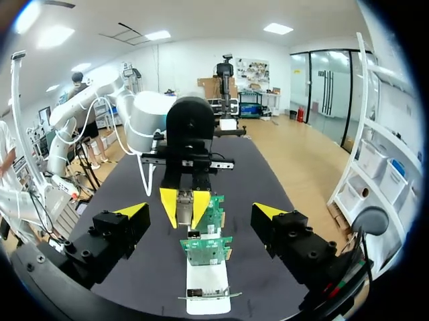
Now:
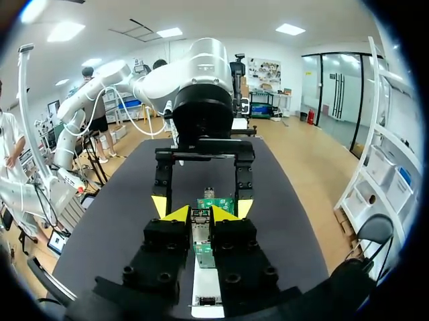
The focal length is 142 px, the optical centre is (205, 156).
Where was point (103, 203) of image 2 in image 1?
[97, 208]
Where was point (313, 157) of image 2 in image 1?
[303, 154]
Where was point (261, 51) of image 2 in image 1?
[249, 51]
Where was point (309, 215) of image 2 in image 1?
[302, 211]
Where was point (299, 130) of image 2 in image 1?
[289, 128]
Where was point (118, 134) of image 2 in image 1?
[109, 139]
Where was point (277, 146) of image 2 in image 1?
[267, 145]
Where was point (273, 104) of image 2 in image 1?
[262, 104]
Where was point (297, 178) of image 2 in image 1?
[289, 176]
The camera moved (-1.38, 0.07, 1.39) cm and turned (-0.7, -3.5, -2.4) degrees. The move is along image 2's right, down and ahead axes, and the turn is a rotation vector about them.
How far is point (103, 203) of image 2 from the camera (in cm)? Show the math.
In image 1: (97, 208)
Lens distortion: too large to triangulate
Estimated depth ≈ 36.6 cm
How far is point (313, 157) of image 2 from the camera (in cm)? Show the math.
In image 1: (303, 154)
Lens distortion: too large to triangulate
Estimated depth ≈ 183.5 cm
